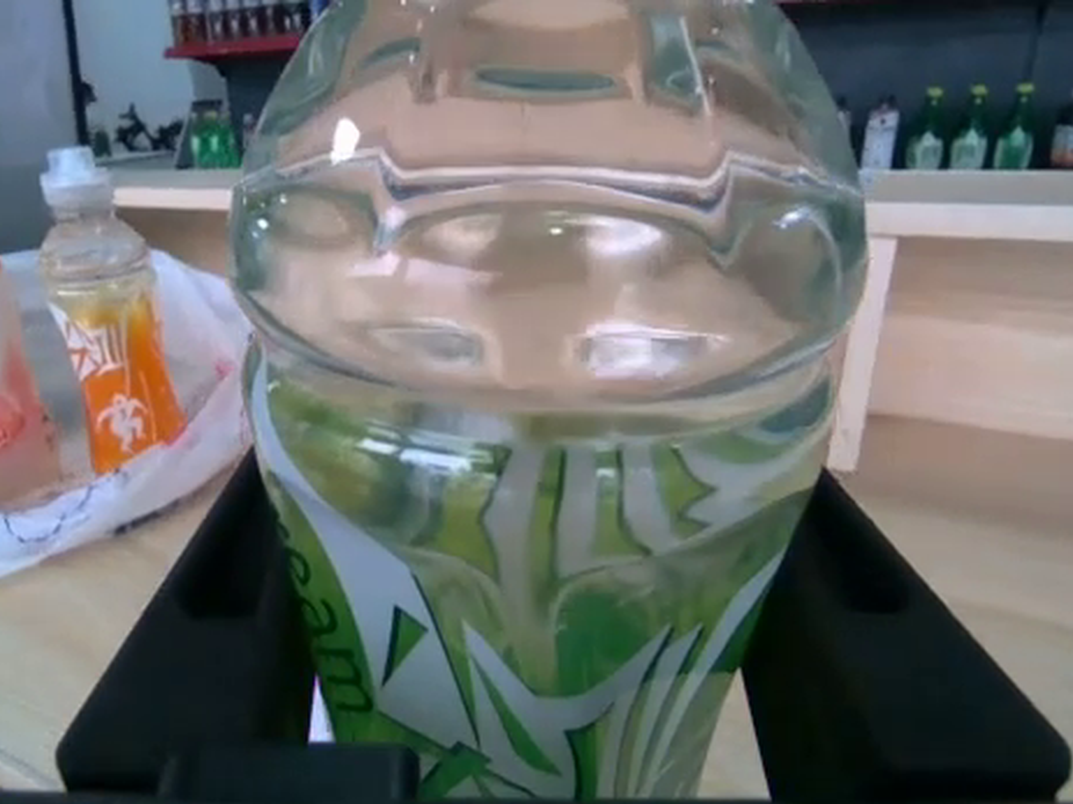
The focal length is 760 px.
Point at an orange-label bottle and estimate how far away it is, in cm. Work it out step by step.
Pixel: (112, 327)
Edge pixels: (102, 301), (141, 451)
Span in the image = √((141 − 102)² + (451 − 301)²) = 155 px
Actual span ≈ 10.2 cm
Distance = focal length × actual span / span in the image = 760 × 10.2 / 155 = 50.0 cm
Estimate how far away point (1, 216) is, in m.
0.798
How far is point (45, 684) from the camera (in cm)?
37.1
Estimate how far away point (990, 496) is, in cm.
44.9
